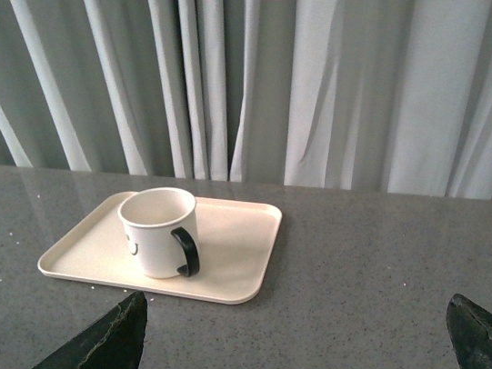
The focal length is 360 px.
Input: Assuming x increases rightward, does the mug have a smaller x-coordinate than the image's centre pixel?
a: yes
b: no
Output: a
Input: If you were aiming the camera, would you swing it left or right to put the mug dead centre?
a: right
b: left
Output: b
